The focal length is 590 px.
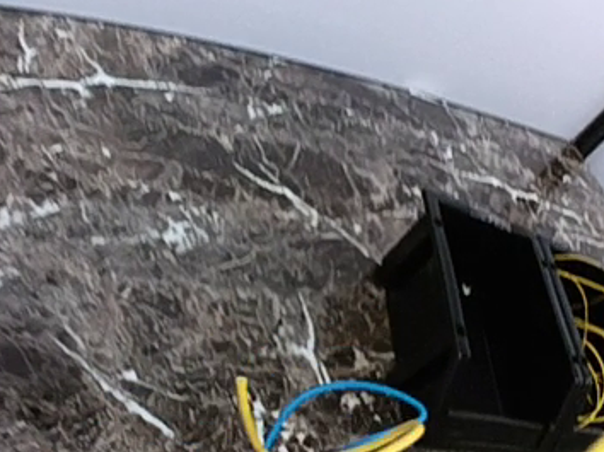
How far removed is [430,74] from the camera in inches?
28.48

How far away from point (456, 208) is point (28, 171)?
12.05 inches

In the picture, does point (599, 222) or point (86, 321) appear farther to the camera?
point (599, 222)

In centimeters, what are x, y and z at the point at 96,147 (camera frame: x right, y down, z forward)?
(-14.9, -5.8, 40.6)

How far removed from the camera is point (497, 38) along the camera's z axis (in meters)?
0.702

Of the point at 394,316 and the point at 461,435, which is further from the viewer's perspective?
the point at 394,316

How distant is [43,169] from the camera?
0.372m

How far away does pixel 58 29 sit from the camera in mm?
469

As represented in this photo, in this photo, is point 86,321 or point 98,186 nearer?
point 86,321

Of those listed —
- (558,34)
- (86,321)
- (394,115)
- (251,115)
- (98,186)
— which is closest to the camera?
(86,321)

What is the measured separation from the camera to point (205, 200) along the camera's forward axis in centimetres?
42.4

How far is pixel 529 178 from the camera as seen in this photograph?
713 millimetres

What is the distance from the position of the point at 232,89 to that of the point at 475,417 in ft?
1.154

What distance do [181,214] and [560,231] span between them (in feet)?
1.564

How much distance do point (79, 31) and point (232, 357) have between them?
326 millimetres

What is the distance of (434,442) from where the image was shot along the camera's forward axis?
34.2 cm

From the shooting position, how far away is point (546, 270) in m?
0.436

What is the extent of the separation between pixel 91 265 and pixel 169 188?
0.094 metres

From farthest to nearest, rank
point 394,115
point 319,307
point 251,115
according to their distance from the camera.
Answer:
point 394,115 > point 251,115 > point 319,307

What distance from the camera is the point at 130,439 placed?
0.947 feet

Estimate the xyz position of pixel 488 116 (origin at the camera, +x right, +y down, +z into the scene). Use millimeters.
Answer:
(272, -162, 820)

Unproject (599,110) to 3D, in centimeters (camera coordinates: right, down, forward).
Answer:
(49.7, -20.0, 88.4)

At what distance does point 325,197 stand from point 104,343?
235mm
